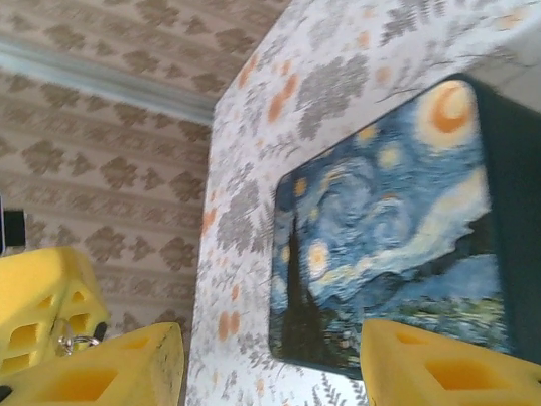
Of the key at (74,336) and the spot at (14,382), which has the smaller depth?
The spot at (14,382)

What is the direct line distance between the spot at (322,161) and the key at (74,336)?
16.4 cm

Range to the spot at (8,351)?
14.2 cm

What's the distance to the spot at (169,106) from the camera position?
83.7 cm

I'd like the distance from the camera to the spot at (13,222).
22.8 cm

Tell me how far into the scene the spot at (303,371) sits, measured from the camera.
35.8 cm

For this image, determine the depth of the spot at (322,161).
24.8 cm

